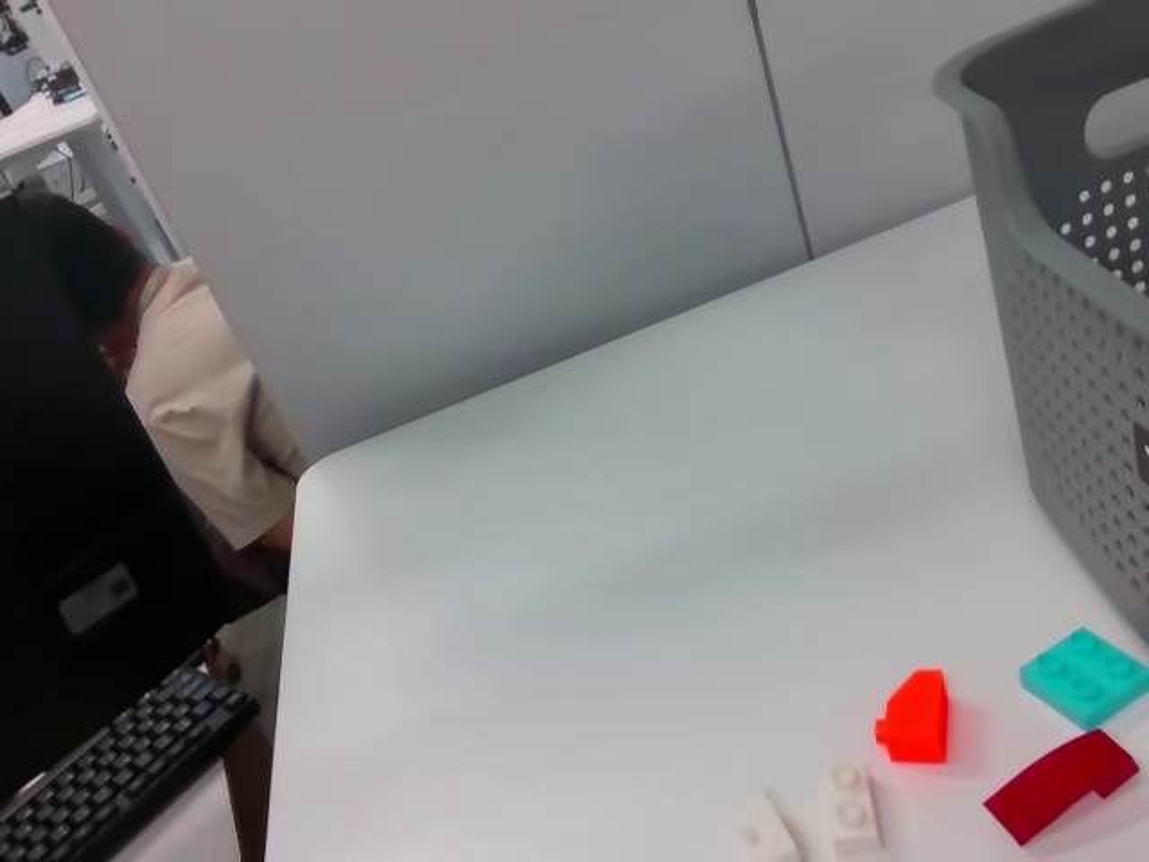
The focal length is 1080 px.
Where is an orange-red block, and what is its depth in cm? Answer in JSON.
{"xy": [916, 713], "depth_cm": 38.6}
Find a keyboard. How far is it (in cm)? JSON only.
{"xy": [124, 762], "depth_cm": 82.4}
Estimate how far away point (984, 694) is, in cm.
40.2
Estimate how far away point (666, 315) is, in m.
0.754
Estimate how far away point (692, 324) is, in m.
0.718
